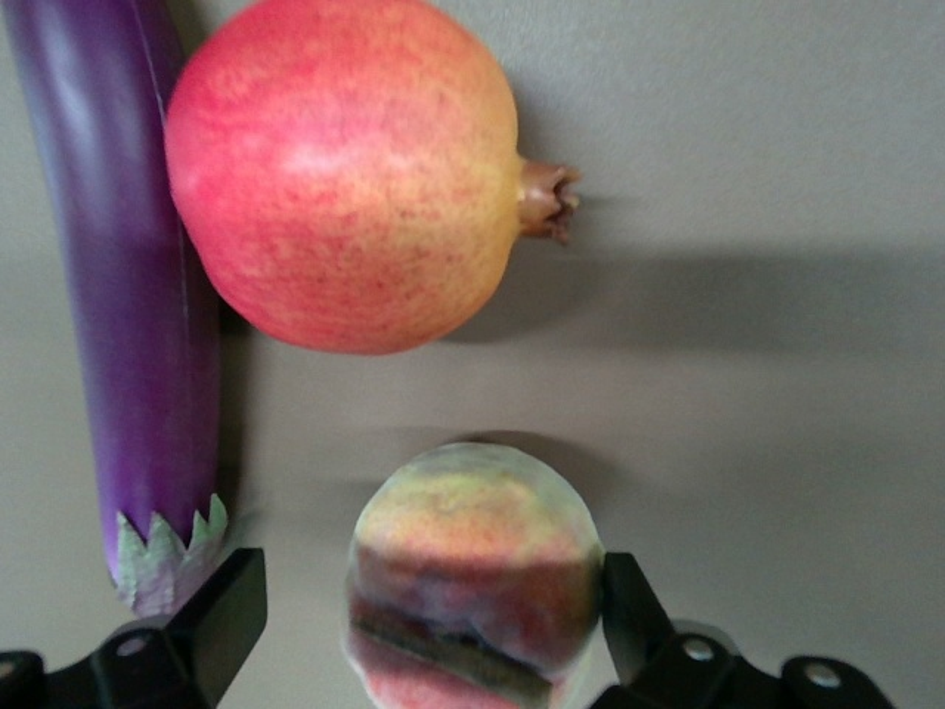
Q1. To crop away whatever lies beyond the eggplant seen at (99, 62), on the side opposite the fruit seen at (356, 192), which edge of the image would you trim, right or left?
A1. left

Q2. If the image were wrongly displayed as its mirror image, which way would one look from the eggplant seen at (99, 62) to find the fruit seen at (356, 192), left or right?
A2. left

